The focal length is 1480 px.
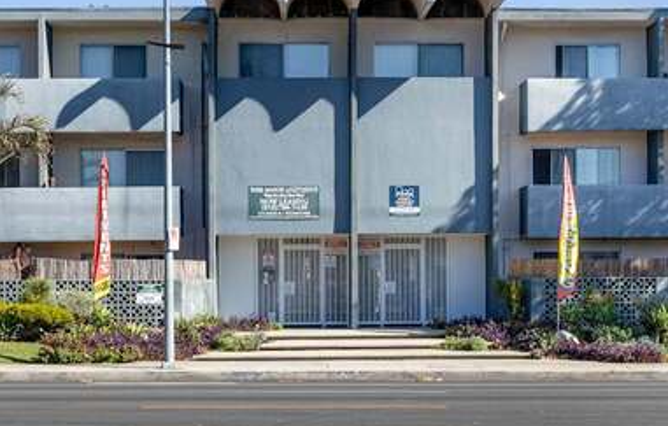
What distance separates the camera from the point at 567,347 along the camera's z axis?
31.1 metres

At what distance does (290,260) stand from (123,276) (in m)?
5.61

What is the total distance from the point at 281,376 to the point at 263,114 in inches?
442

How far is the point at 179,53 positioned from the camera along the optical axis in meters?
38.7

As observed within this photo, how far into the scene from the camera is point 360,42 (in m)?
38.3

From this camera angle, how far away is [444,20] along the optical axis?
126 feet

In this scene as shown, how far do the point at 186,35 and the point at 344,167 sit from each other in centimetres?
557

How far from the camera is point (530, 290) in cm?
3522

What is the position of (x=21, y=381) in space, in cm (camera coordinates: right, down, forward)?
(-565, 304, 2700)

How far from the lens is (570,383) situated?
2643 cm

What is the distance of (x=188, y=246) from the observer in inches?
1509

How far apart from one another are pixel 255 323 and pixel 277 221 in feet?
8.56

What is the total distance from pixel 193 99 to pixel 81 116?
10.1ft

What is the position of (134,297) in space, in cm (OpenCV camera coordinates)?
(-459, 193, 3416)

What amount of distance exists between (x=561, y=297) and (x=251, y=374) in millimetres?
8683

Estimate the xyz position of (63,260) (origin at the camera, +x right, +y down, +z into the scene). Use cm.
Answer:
(-649, 114, 3574)

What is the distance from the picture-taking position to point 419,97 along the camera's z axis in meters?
37.5

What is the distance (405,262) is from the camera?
38.8 m
